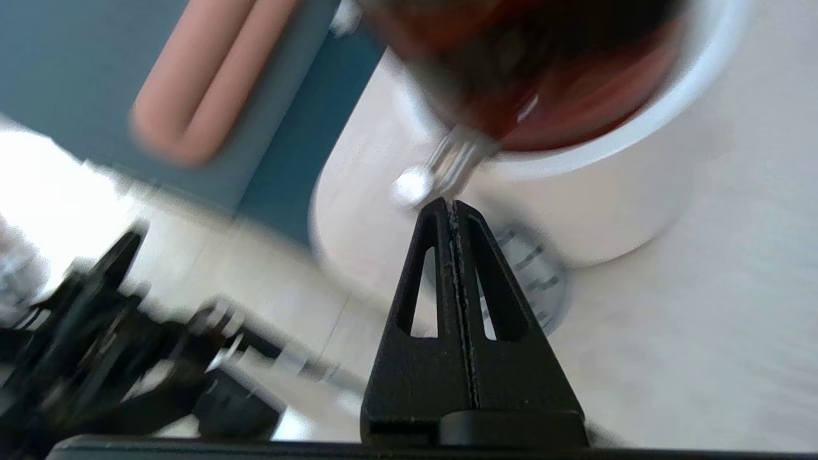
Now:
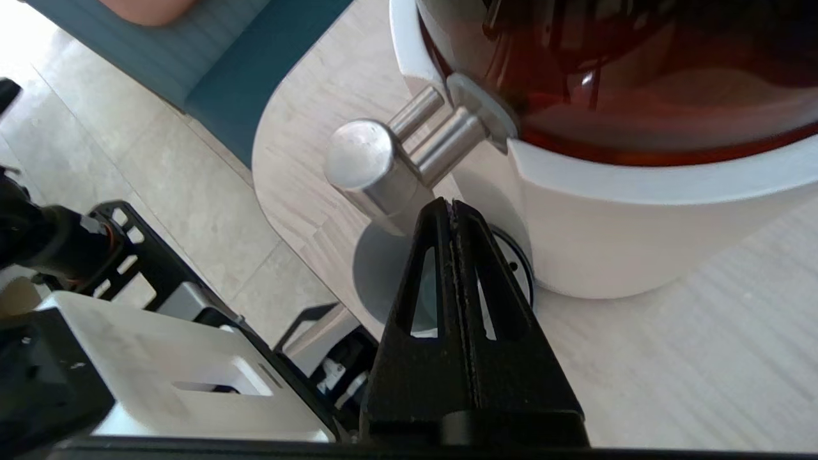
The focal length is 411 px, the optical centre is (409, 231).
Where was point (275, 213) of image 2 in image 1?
[344, 270]
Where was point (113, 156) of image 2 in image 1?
[181, 275]
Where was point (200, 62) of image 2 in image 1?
[244, 174]
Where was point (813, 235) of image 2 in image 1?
[765, 164]
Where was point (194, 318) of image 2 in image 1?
[297, 374]
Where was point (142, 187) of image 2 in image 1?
[211, 296]
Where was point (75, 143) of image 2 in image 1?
[148, 273]
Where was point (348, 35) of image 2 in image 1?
[365, 121]
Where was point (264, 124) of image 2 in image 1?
[319, 205]
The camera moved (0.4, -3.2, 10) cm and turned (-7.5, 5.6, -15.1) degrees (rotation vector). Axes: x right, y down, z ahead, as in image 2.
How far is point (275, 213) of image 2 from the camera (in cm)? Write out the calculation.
In image 1: (344, 270)
Lens distortion: small
Without the rotation = (344, 270) rotated by (7.5, -5.6, 15.1) degrees = (302, 193)
Disparity in x = 302 - 275 = 27 px
Pixels from centre = 302 - 409 = -107 px
Depth = (focal length * move right - pixels from centre * move ahead) / disparity = (411 * 0.4 - (-107) * 10) / 27 = (164.4 - (-1070)) / 27 = 1234.4 / 27 = 45.7 cm
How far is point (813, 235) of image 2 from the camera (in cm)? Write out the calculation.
In image 1: (765, 164)
Lens distortion: small
Without the rotation = (765, 164) rotated by (7.5, -5.6, 15.1) degrees = (716, 201)
Disparity in x = 716 - 813 = -97 px
Pixels from centre = 716 - 409 = 307 px
Depth = (focal length * move right - pixels from centre * move ahead) / disparity = (411 * 0.4 - 307 * 10) / (-97) = (164.4 - 3070) / (-97) = -2905.6 / (-97) = 30.0 cm
